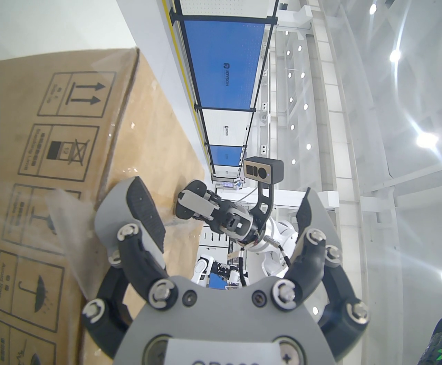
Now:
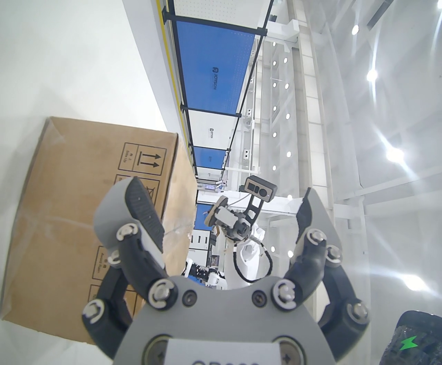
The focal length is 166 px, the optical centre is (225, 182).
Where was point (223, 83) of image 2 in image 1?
[235, 78]
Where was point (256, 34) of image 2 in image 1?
[265, 24]
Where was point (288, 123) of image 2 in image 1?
[306, 114]
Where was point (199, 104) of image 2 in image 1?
[212, 102]
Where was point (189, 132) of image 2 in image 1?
[204, 131]
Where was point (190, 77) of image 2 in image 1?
[202, 76]
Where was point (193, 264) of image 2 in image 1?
[214, 261]
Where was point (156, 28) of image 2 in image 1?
[164, 31]
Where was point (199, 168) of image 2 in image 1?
[216, 167]
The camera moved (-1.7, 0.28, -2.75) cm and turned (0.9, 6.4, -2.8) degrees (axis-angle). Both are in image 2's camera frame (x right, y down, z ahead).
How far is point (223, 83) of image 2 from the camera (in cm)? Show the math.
In image 1: (235, 78)
Lens distortion: small
With the camera's turn undone = (235, 78) rotated by (-0.9, -6.4, 2.8) degrees = (221, 82)
Disparity in x = 221 - 223 = -2 px, too small to triangulate
Depth by eye ≈ 247.5 cm
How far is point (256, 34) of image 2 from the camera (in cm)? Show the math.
In image 1: (265, 24)
Lens distortion: too large to triangulate
Depth by eye ≈ 181.7 cm
